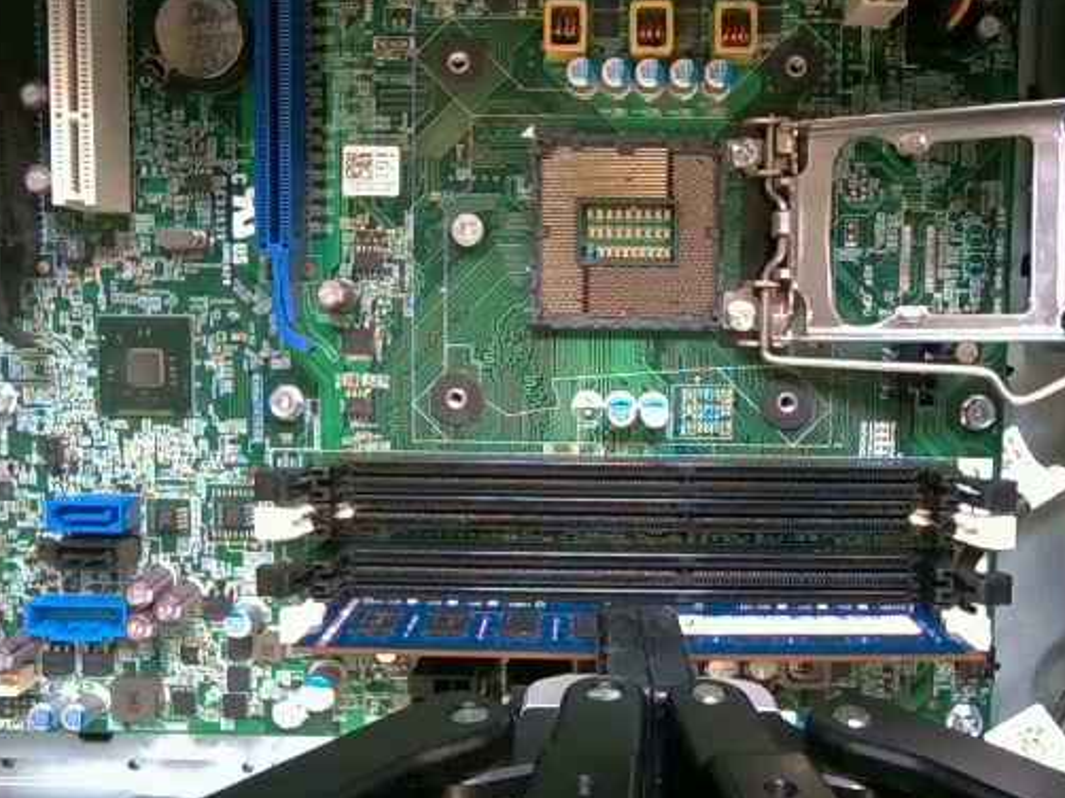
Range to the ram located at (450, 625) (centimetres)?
About 17.4 centimetres.

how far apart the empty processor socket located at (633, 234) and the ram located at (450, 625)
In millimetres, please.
~93 millimetres

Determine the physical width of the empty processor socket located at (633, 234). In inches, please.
1.6 inches, roughly.

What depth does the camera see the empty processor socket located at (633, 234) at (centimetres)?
Somewhere near 18.8 centimetres.

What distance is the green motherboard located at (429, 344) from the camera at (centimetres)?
About 19.0 centimetres from the camera.

